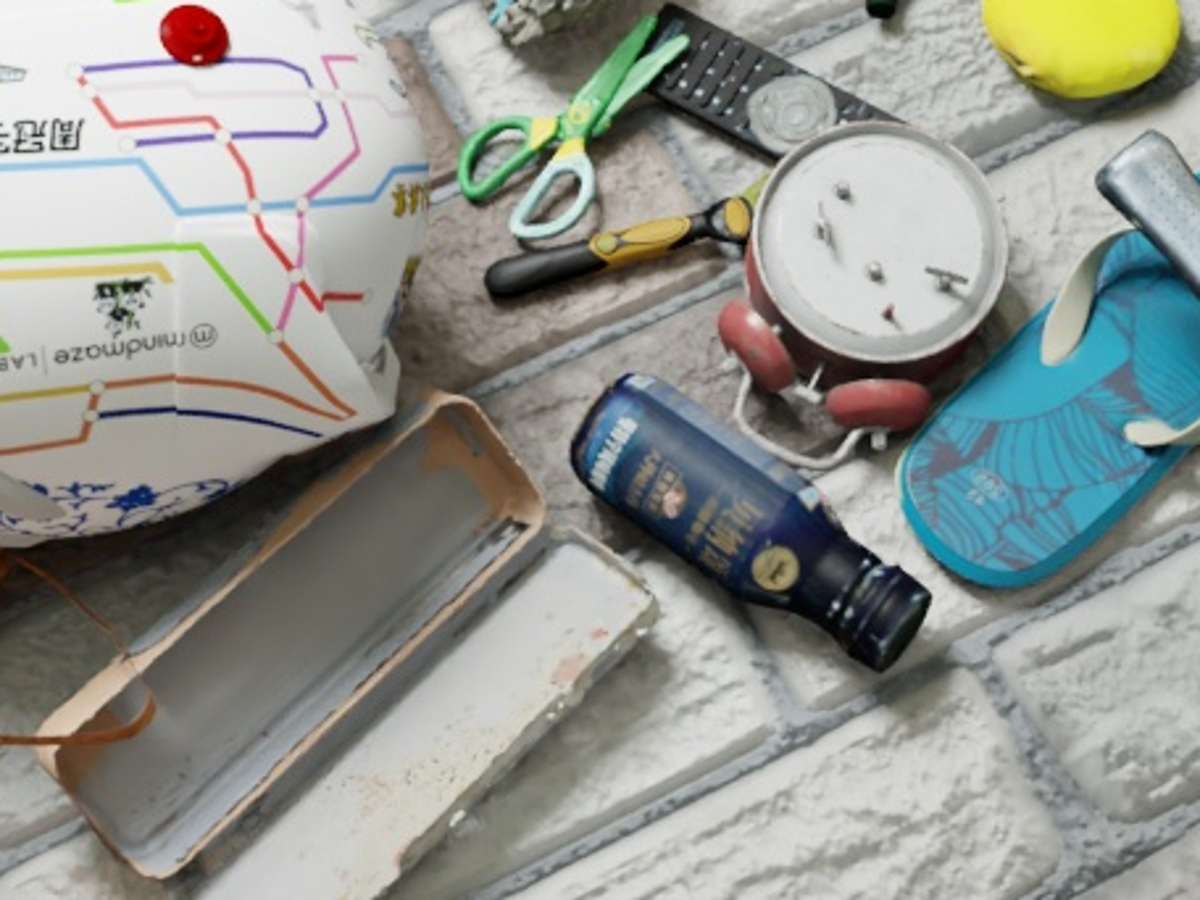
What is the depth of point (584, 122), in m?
1.098
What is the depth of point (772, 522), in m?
0.958
